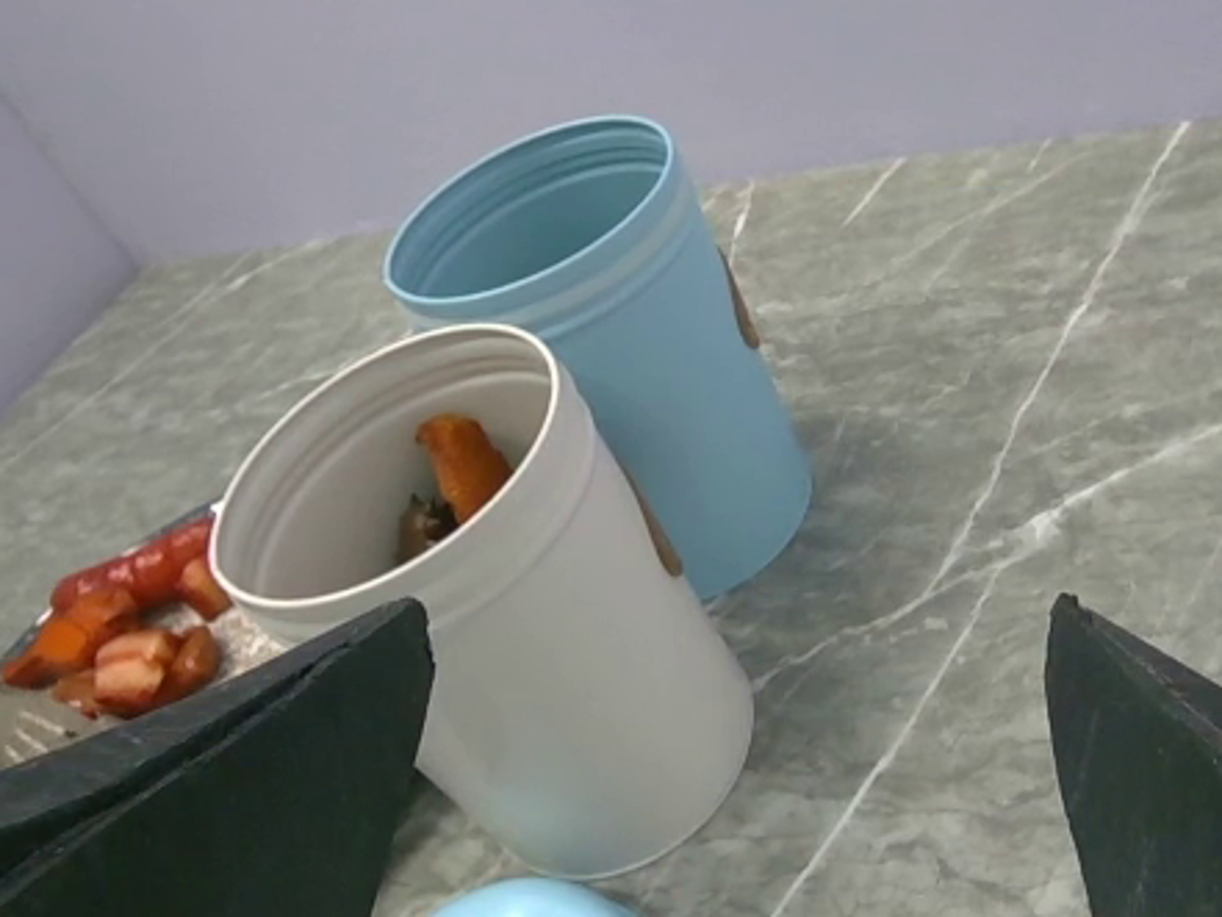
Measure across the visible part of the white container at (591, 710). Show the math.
Physical span ≈ 18.2 cm
Opposite edges: (312, 396), (719, 804)
Span in the image = √((719 − 312)² + (804 − 396)²) = 576 px
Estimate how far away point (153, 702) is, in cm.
46.6
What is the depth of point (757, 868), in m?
0.345
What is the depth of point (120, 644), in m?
0.473
